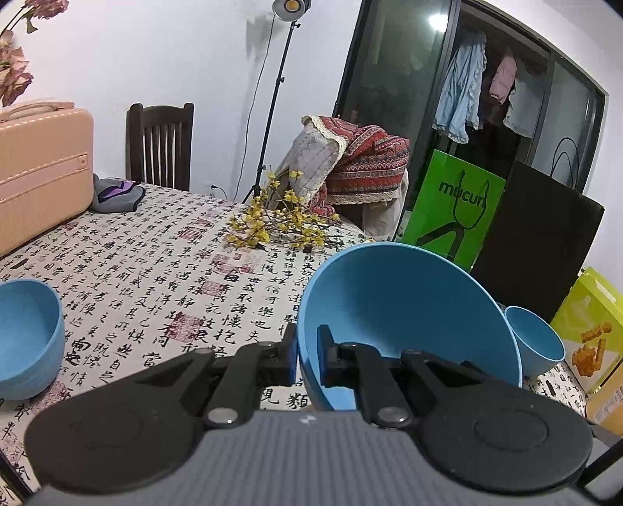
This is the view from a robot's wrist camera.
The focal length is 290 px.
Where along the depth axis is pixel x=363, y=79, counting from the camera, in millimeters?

1787 mm

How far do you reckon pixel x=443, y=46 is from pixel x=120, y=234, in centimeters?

231.0 cm

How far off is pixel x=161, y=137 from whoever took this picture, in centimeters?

96.6 cm

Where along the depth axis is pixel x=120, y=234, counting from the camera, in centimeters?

49.6 cm

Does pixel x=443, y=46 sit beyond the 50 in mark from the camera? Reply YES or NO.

YES

